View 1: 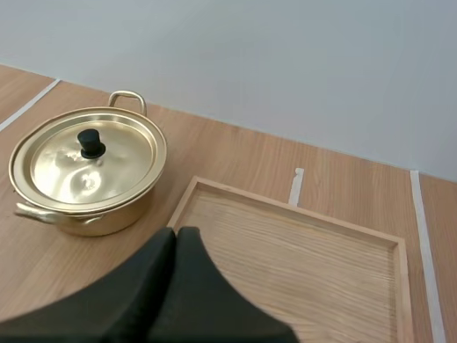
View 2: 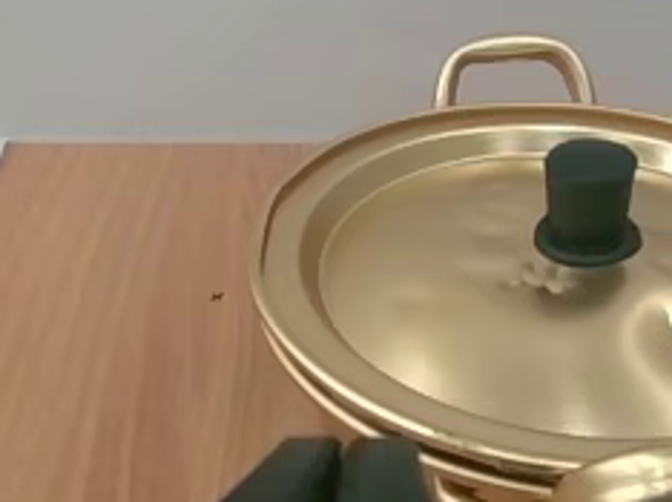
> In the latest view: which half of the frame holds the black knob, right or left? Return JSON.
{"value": "right"}
